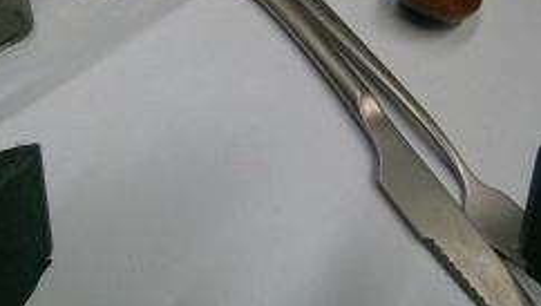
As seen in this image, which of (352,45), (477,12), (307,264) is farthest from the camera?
(477,12)

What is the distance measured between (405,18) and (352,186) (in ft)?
0.37

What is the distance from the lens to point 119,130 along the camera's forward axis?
169 mm

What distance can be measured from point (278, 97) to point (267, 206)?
0.05 metres

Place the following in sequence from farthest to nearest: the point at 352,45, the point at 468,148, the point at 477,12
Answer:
the point at 477,12 → the point at 352,45 → the point at 468,148

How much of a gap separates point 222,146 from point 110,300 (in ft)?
0.21

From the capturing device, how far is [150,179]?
0.16 metres

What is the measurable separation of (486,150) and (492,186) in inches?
0.70

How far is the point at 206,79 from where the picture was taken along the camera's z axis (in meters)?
0.19

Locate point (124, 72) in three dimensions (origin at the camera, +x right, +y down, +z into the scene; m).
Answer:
(-0.058, -0.032, 0.187)

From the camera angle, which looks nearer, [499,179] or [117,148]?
[117,148]

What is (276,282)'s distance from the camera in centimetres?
14.5

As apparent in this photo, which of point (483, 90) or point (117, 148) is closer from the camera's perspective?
point (117, 148)

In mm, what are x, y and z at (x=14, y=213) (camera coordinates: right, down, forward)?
(-40, 10, 74)

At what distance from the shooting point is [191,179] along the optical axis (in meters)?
0.16

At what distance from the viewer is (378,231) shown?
6.42 inches

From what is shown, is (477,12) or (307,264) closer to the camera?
(307,264)

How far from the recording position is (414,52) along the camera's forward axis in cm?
22.8

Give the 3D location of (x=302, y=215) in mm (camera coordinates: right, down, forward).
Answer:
(10, 20, 162)

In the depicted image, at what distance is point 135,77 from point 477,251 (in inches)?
5.41

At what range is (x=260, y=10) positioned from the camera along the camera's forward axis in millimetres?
228

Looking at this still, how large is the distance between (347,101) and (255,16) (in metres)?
0.06

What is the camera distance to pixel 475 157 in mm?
193
